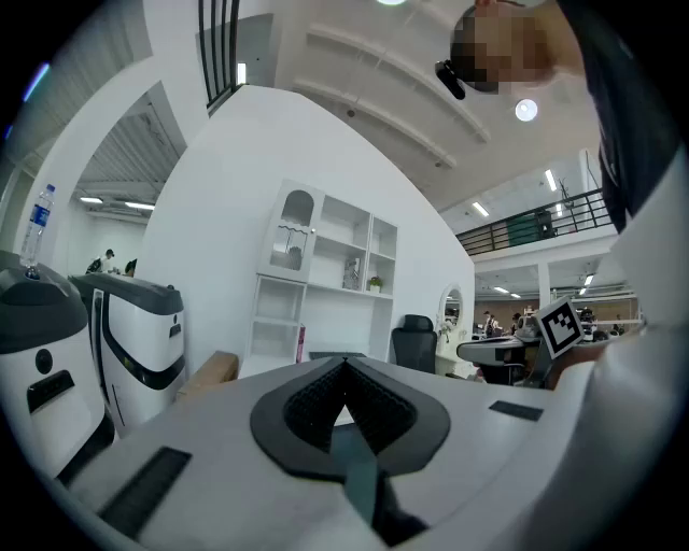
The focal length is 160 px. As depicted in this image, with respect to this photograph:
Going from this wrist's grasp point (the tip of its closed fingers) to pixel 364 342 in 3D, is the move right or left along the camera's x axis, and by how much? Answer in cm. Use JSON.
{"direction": "right", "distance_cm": 17.0}

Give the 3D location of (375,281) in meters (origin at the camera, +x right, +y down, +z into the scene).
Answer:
(0.264, 0.051, 1.426)

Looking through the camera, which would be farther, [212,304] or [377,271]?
[377,271]

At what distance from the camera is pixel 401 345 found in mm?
1525

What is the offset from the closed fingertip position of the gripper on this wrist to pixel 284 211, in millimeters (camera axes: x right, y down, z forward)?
(-425, -497, 927)

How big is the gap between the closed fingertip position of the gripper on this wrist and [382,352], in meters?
1.353

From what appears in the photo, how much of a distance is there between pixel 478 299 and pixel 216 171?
29.446ft

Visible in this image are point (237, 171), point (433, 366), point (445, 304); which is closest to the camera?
point (237, 171)

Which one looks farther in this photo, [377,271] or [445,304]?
[445,304]

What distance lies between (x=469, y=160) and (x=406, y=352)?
21.614 feet

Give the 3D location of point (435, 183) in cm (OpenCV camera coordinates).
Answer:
(348.3, -358.1, 533.1)

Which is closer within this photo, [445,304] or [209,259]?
[209,259]

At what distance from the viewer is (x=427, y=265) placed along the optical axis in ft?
6.331

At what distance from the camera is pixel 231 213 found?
114.8cm

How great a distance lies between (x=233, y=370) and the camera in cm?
86.6

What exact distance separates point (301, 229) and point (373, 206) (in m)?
1.013

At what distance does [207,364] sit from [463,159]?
305.24 inches

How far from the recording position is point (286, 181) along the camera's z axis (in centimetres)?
100.0

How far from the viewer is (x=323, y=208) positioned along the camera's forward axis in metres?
1.333

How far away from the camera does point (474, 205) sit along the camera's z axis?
4.547 m

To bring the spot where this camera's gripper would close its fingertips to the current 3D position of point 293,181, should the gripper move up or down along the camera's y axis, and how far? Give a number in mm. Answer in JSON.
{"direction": "up", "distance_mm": 719}

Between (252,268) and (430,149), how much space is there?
6268 mm

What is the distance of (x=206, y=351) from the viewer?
960 millimetres

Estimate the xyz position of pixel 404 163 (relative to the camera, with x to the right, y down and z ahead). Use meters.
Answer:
(2.151, -4.137, 5.064)

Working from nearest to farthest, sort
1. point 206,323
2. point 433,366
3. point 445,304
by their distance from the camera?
point 206,323 < point 433,366 < point 445,304

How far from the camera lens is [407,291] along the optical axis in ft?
5.675

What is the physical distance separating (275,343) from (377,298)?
96.1 centimetres
